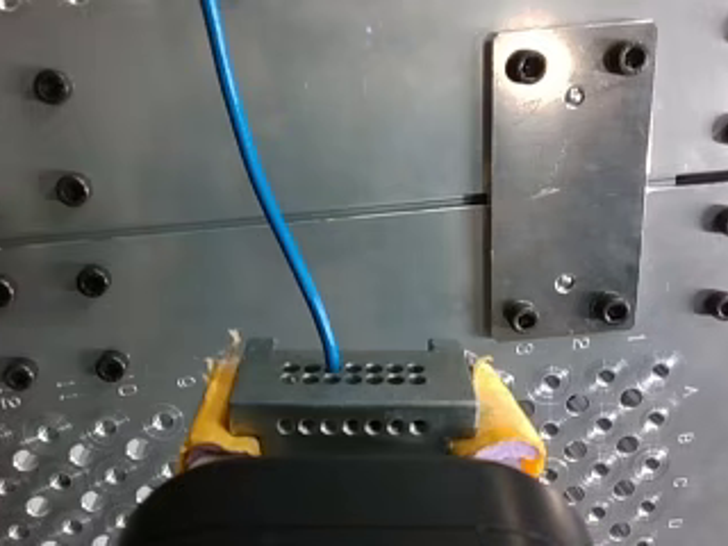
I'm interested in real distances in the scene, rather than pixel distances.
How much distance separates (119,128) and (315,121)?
0.059m

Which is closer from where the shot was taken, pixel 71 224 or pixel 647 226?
pixel 71 224

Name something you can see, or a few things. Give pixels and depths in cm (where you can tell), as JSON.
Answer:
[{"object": "small screwed metal plate", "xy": [569, 180], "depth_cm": 22.2}, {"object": "blue cable", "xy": [265, 194]}, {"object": "grey connector", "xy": [353, 396]}]

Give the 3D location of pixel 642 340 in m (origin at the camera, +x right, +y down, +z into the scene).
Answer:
(0.100, 0.024, 0.249)

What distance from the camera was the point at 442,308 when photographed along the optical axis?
0.237 m

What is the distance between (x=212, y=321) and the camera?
0.230 m

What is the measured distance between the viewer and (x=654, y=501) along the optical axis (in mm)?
274

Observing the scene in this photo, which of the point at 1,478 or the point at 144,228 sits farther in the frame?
the point at 1,478

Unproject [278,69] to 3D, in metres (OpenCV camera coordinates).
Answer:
(-0.026, -0.061, 0.206)

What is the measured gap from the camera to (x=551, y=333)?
0.239 meters

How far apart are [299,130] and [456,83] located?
50mm

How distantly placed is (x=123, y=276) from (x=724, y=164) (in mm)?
200

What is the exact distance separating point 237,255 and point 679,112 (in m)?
0.148

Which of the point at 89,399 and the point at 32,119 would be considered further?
the point at 89,399

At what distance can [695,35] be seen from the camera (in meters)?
0.216

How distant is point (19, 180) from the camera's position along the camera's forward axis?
209 millimetres

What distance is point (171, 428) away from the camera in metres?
0.242

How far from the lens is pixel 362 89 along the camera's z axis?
0.211 m
